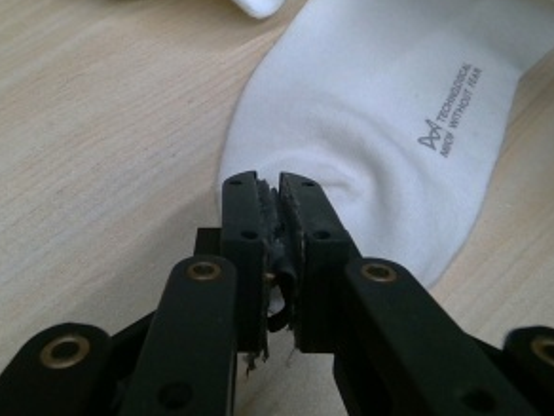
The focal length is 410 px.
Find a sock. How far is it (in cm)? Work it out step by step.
Position in the image: (376, 99)
Edges: (286, 34), (498, 149)
Size in the image = √((498 - 286)² + (149 - 34)²) = 241 px
True size ≈ 8.1 cm
Depth = focal length × true size / size in the image = 410 × 8.1 / 241 = 13.8 cm
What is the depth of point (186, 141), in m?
0.12
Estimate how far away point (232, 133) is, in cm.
12.5
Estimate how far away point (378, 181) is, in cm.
12.3
